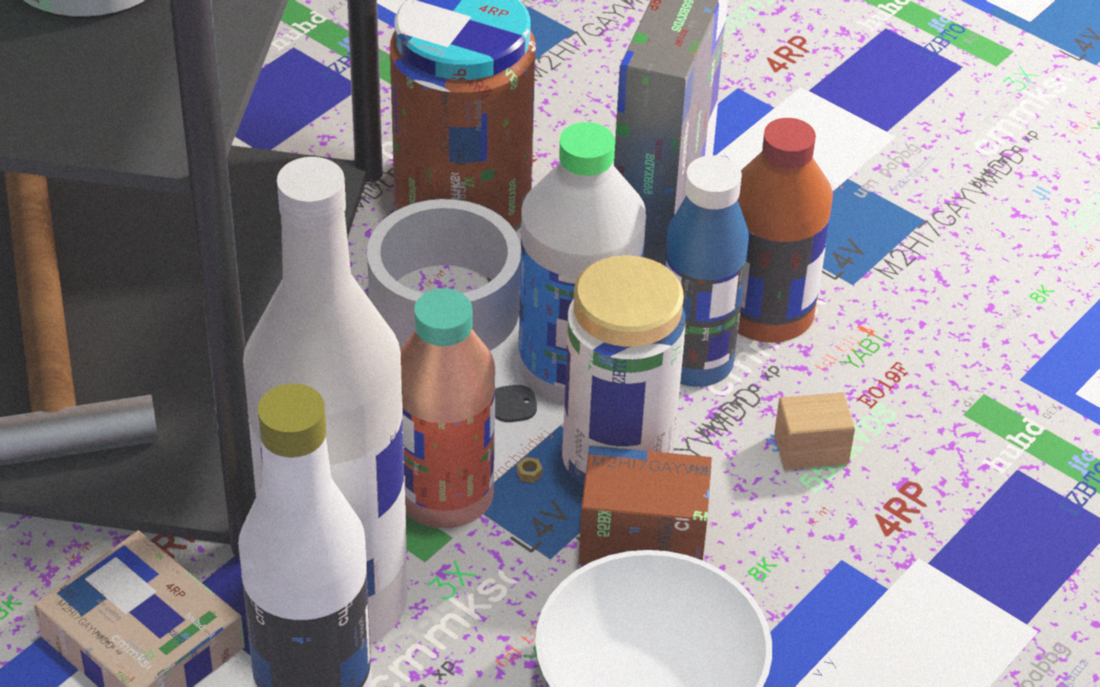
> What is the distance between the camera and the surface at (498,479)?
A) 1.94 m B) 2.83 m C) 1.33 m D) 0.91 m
C
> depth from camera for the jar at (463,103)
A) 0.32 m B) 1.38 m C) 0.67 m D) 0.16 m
B
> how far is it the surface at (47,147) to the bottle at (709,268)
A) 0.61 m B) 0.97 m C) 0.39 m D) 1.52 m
C
